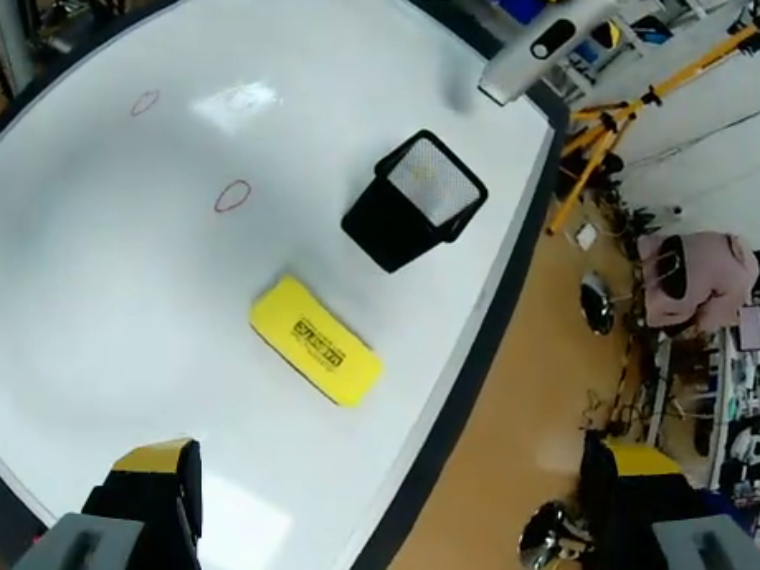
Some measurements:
the yellow eraser at (x=294, y=323)_width: 5 centimetres
the yellow eraser at (x=294, y=323) depth from viewpoint: 26 centimetres
physical length of the yellow eraser at (x=294, y=323): 11 centimetres
